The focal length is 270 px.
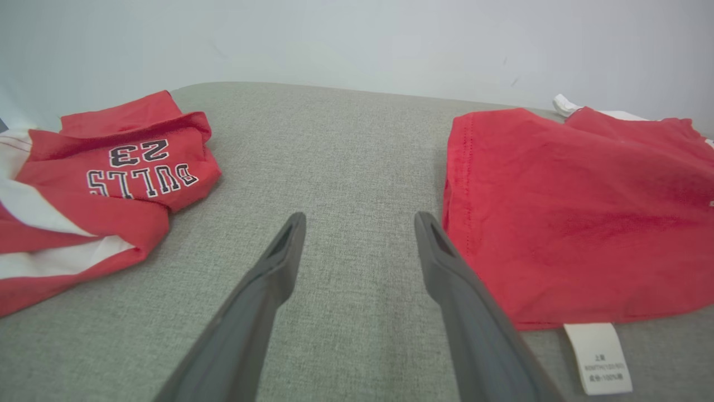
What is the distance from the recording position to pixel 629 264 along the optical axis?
0.161 metres

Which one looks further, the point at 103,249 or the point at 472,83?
the point at 472,83

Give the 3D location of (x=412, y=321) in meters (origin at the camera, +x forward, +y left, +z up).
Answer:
(0.147, -0.030, -0.061)

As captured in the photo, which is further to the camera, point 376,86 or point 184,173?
point 376,86

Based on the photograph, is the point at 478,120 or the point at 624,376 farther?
the point at 478,120

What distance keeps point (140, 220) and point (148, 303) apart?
50 millimetres

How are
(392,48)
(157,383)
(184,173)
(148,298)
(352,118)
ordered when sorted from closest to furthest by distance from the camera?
(157,383) → (148,298) → (184,173) → (352,118) → (392,48)

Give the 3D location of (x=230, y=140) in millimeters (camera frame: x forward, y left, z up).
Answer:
(261, 125, 71)

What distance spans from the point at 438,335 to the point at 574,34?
0.605m

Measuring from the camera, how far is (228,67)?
0.541 m

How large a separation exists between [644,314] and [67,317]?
332mm

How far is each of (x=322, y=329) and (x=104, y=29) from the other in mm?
761

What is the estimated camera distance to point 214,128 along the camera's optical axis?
0.281 meters

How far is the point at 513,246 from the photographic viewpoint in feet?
0.554

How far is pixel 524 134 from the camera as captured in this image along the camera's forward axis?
19.2 centimetres

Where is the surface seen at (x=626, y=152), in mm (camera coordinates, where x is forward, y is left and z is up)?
(175, -185, 42)

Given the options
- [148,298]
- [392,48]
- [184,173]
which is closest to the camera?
[148,298]

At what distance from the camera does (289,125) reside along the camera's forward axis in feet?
0.935

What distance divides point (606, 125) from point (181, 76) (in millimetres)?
728

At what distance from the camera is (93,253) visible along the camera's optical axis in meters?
0.153

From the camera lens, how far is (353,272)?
165 mm

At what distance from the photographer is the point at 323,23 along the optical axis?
482mm

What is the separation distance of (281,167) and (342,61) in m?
0.388
